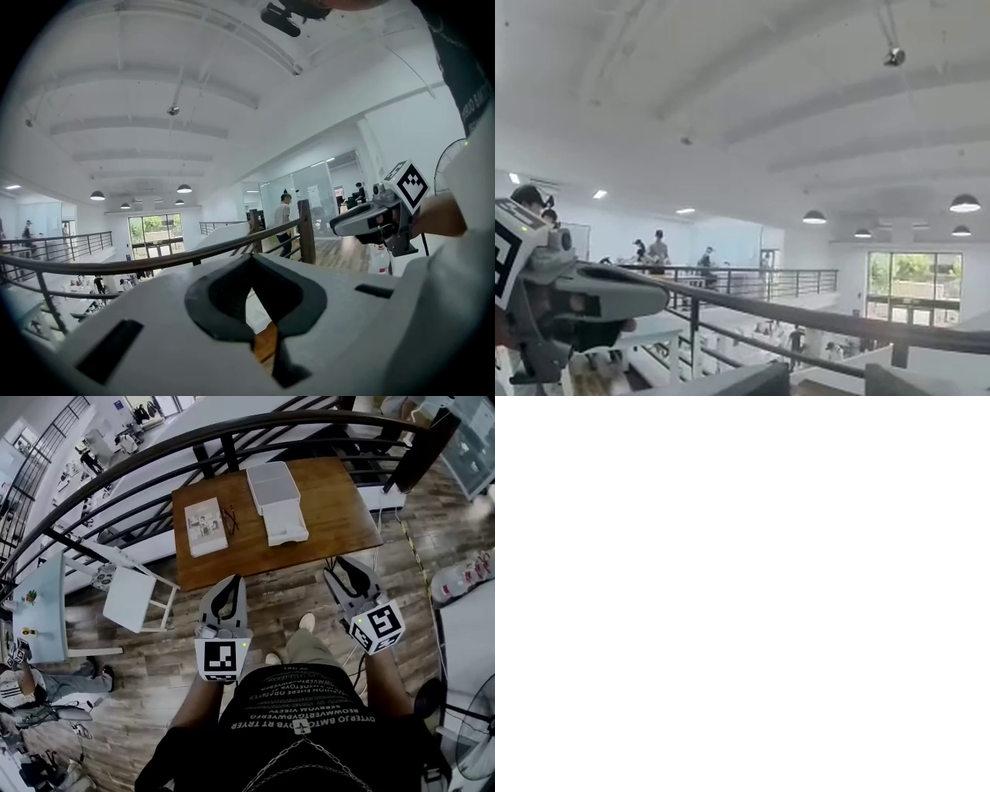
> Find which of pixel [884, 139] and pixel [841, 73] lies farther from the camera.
pixel [884, 139]
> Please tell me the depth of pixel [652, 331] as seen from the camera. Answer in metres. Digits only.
1.49
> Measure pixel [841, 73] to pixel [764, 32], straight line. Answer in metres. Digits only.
1.19
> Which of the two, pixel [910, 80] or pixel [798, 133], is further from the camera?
pixel [798, 133]
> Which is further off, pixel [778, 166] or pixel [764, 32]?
pixel [778, 166]
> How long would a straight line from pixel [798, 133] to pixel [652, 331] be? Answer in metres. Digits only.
4.36
